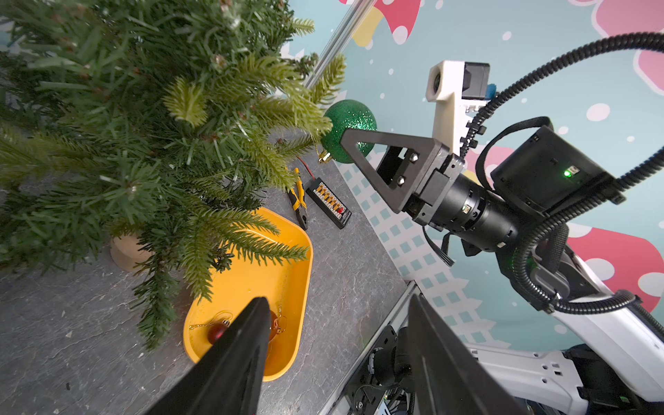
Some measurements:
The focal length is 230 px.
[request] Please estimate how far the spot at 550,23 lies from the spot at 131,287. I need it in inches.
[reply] about 34.6 inches
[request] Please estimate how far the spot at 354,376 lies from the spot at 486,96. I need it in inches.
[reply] about 20.1 inches
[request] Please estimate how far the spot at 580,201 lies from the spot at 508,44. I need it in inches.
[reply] about 20.5 inches
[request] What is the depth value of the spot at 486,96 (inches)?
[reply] about 8.4 inches
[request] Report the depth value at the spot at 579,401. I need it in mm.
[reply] about 286 millimetres
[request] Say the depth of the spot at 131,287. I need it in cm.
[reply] about 33.0 centimetres
